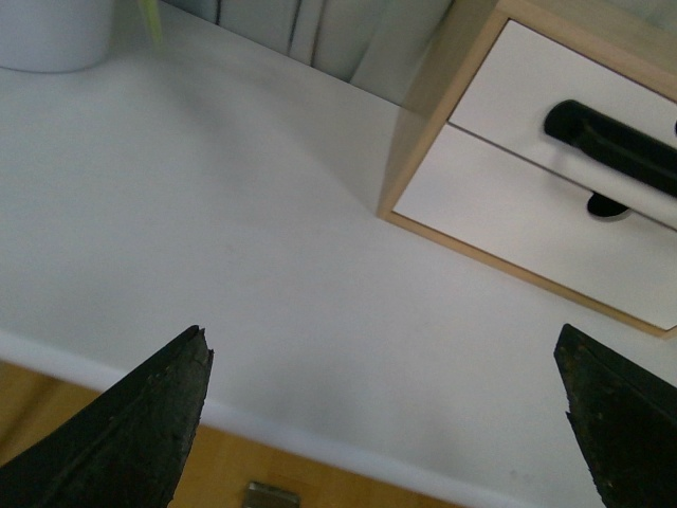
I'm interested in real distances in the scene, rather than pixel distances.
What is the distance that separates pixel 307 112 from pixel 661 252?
38.7 cm

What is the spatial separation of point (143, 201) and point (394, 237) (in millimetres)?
219

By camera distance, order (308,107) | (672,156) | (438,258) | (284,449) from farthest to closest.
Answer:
(308,107) → (438,258) → (672,156) → (284,449)

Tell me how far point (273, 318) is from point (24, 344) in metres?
0.14

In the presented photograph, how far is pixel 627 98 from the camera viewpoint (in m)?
0.29

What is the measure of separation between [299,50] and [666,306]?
20.66 inches

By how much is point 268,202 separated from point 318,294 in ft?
0.34

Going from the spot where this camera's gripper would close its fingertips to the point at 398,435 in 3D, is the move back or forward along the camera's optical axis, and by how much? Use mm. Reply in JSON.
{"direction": "forward", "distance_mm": 168}

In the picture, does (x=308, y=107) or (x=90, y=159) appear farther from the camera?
(x=308, y=107)

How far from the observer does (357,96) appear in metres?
0.58

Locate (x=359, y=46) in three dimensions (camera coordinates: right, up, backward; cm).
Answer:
(2.7, 28.0, -55.0)

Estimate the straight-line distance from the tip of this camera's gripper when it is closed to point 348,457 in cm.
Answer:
18.4

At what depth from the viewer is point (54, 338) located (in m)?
0.24

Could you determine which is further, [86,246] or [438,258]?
[438,258]

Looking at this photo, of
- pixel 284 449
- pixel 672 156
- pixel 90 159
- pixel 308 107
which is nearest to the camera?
pixel 284 449

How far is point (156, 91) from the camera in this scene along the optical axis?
1.414 feet

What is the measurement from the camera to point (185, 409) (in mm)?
87

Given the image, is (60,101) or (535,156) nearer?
(535,156)

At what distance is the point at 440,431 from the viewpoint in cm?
28.3

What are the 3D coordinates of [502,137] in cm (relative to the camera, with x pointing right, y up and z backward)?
(12.6, 9.4, -32.2)

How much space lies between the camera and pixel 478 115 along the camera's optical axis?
1.037 ft

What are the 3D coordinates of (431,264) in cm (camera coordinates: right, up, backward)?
(8.6, -0.4, -39.2)

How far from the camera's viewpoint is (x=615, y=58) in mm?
273

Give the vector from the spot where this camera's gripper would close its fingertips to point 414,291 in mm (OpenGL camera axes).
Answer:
(55, -9, -260)

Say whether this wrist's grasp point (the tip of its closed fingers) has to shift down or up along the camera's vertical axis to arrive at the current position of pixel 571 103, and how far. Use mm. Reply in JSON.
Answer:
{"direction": "up", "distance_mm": 127}

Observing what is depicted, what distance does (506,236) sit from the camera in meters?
0.39
